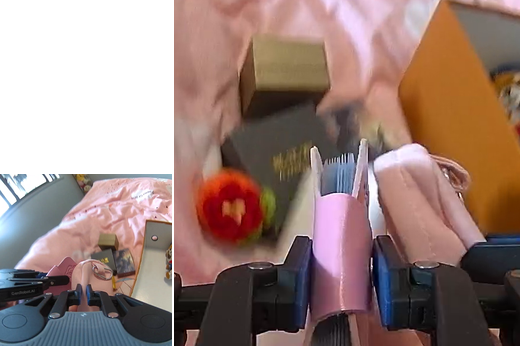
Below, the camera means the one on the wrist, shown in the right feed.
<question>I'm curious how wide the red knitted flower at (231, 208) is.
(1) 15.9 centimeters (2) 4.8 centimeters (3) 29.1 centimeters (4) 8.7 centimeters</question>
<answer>(2)</answer>
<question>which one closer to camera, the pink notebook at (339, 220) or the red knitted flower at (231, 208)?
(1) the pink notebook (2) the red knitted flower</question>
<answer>(1)</answer>
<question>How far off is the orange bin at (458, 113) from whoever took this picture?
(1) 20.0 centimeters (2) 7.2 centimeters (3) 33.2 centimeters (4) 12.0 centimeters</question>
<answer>(3)</answer>
